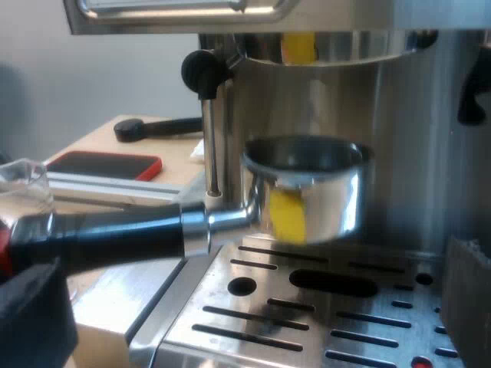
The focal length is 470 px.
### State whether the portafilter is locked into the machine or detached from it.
Detached

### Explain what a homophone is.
A homophone is a word that sounds the same as another word but has a different meaning.

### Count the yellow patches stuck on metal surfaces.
Two

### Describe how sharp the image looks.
Soft and slightly blurry

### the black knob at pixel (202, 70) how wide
27 millimeters wide.

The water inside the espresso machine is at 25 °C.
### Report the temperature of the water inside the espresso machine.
25 °C

